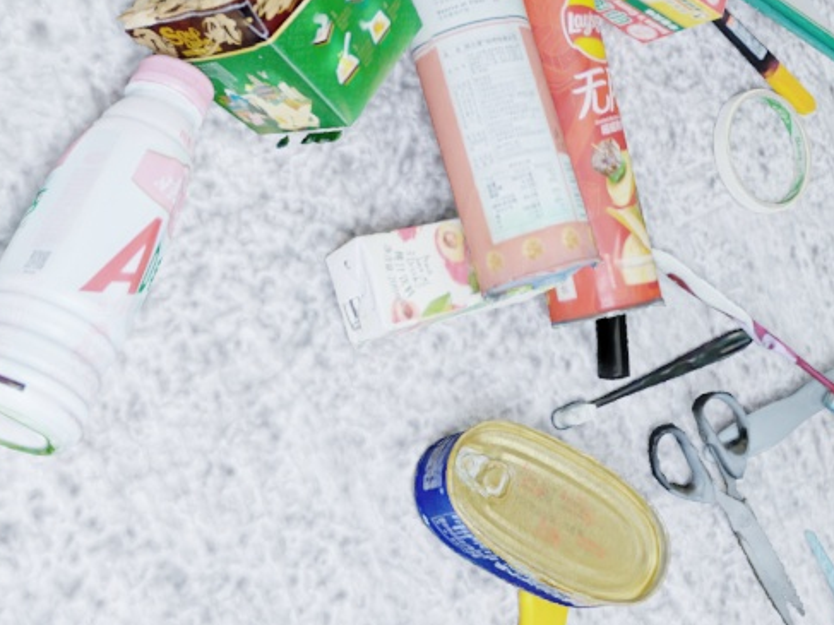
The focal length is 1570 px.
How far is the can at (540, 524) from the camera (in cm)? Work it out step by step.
Edge pixels: (423, 453), (661, 578)
Real size ≈ 14.9 cm
Apparent size = √((661 − 423)² + (578 − 453)²) = 269 px
Depth = focal length × real size ÷ apparent size = 1570 × 14.9 ÷ 269 = 87.0 cm
